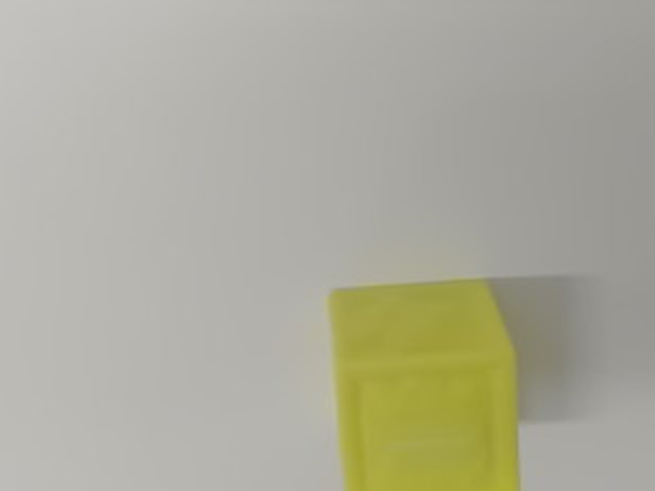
Roughly how far is point <557, 114> from point <594, 41> in the actual scene, in centimeters?
2.6 centimetres.
Roughly how far is point <562, 52> from point <289, 423> in the actual scene, in centimeters?
15.9 centimetres.
Roughly how far is point <583, 84> from point <649, 231> in the actual scene, in centimeters?
5.6 centimetres.
Has point <583, 84> got more than 56 centimetres of space between it and the camera?
No.
Depth reading at point <562, 52>, in centimeters?
33.9 centimetres.
At what distance from the camera does point <649, 231> appear, in centimeters?
36.1 centimetres.
